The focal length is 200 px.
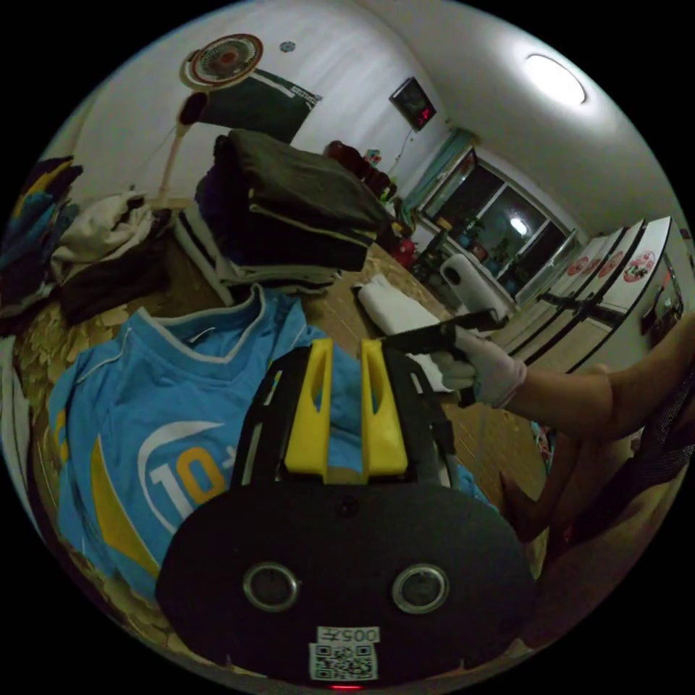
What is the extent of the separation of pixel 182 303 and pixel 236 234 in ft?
0.510

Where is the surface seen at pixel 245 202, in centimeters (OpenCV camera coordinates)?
(-14.8, -21.0, 21.6)

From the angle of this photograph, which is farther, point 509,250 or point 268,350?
point 509,250

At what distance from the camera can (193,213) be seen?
13.26 inches

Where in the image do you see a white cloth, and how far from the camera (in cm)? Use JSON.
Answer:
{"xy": [394, 308], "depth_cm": 57.0}

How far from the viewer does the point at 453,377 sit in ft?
0.773

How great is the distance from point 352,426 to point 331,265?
307 millimetres

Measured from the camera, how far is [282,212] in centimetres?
23.7

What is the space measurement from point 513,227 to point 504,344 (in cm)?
205.0

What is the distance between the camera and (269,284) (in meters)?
0.359

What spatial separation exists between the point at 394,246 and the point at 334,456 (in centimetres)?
296.6

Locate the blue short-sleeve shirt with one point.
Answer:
(145, 405)

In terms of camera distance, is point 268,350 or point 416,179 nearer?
point 268,350

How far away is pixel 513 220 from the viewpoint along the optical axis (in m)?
2.360

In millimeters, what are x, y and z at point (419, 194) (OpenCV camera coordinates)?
(1220, -2795, 2842)

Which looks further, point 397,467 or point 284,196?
point 284,196

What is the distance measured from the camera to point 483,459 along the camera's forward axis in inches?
18.48

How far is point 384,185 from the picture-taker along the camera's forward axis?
8.126 ft

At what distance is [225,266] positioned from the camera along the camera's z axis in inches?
11.02
